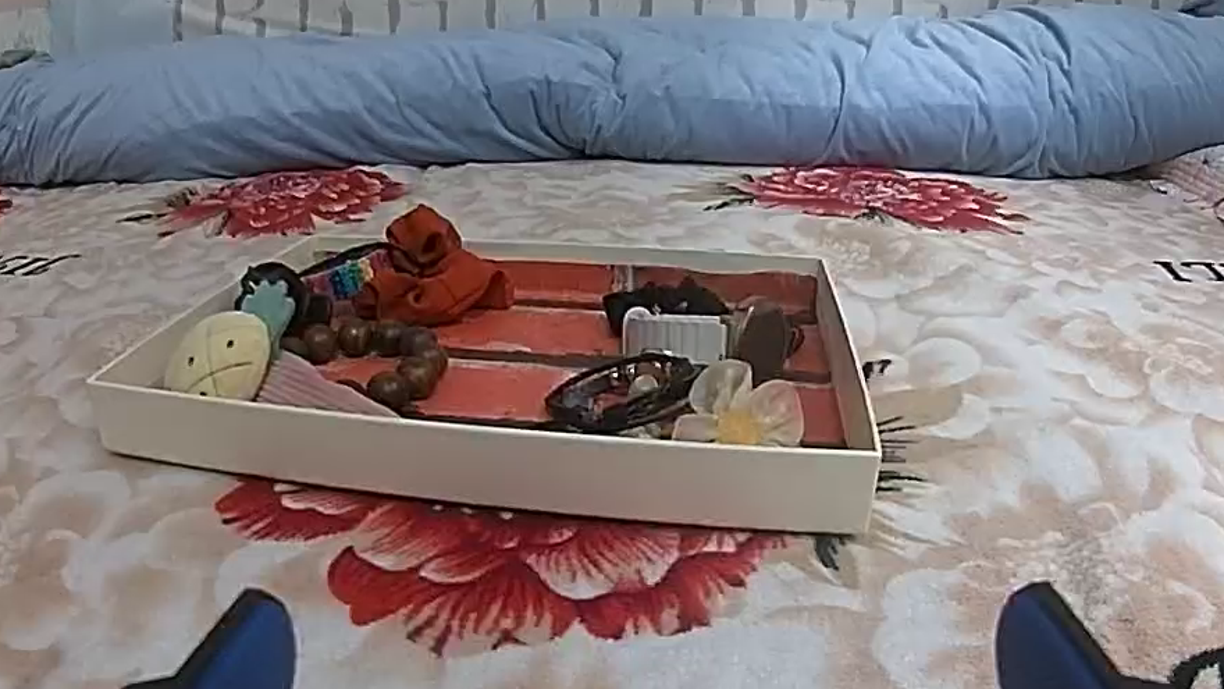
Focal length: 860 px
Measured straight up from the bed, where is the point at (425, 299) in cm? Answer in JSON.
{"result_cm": 1.6}
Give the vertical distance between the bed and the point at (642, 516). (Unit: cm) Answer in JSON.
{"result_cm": 0.0}
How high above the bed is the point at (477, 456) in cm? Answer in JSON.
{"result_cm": 2.1}
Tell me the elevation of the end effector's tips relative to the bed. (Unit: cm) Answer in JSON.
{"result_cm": 9.3}
